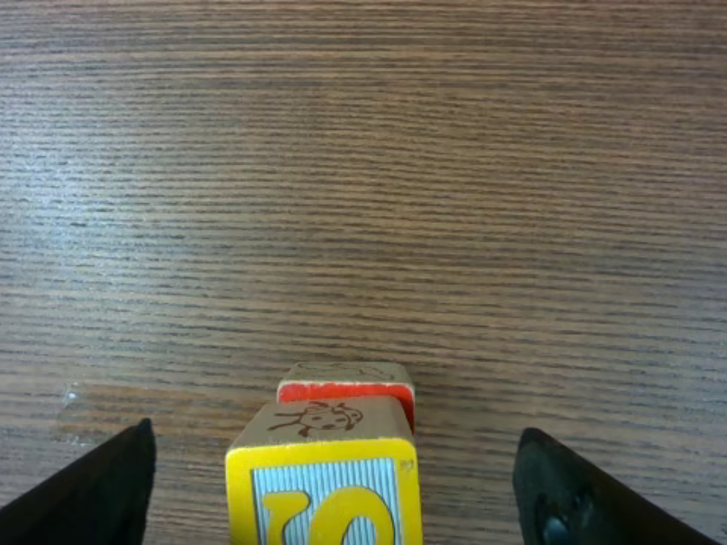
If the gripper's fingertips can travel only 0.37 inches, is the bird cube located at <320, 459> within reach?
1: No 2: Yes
1
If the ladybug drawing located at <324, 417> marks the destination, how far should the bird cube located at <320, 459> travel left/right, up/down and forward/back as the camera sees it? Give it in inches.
right 0.0 inches, up 0.1 inches and forward 0.5 inches
